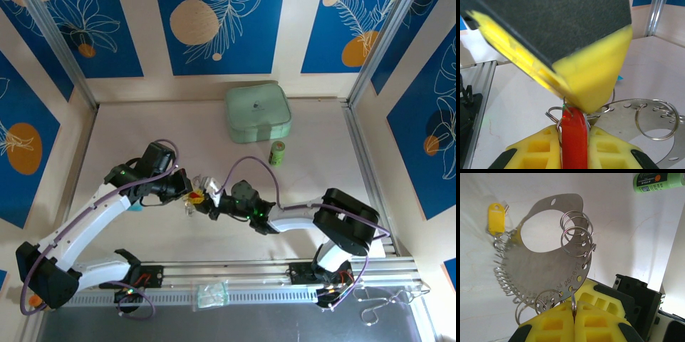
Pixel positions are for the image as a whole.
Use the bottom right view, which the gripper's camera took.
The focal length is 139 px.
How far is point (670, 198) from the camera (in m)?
0.49
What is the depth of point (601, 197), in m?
0.32
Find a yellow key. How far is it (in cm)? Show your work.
Position in the image: (496, 218)
Opposite edges: (496, 203), (496, 232)
Apparent size = 232 - 203 = 29 px
Real size ~ 4.3 cm
Distance from the camera = focal length * real size / apparent size = 139 * 4.3 / 29 = 20.6 cm
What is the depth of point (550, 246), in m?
0.27
